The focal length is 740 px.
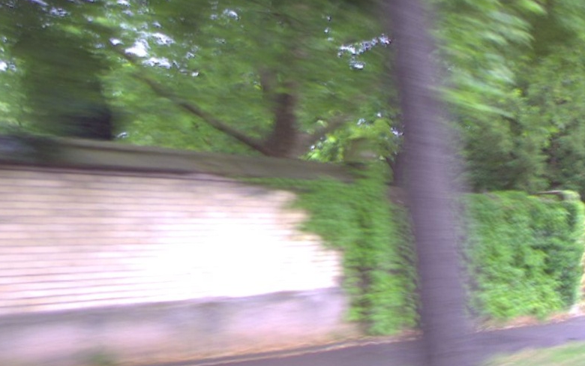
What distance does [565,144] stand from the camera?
2321cm

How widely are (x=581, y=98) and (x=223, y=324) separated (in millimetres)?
16415

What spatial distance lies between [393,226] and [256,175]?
10.7 feet

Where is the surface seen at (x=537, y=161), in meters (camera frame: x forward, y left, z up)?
(22.68, -6.73, 0.51)

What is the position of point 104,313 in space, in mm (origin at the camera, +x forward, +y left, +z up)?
(8407, 2188, -1459)

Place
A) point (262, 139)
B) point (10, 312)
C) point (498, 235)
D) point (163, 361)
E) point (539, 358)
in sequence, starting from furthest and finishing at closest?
point (498, 235)
point (262, 139)
point (539, 358)
point (163, 361)
point (10, 312)

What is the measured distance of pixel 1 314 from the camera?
24.3ft

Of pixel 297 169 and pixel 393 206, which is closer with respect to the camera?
pixel 297 169

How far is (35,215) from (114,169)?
118 centimetres

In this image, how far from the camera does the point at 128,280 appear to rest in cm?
879

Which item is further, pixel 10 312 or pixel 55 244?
pixel 55 244

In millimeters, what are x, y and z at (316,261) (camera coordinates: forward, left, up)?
(11633, -331, -1166)

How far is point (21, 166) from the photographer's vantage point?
766 centimetres

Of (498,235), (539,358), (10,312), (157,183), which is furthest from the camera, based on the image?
(498,235)

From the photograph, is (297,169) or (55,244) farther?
(297,169)

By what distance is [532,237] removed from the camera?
17.2 meters

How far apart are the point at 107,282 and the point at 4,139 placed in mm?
2088

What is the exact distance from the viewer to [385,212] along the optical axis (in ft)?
40.7

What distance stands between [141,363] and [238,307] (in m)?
1.98

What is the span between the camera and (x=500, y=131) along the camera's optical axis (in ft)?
75.9

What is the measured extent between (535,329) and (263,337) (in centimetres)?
674

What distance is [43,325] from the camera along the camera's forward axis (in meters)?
7.76

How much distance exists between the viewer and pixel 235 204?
10.3 metres
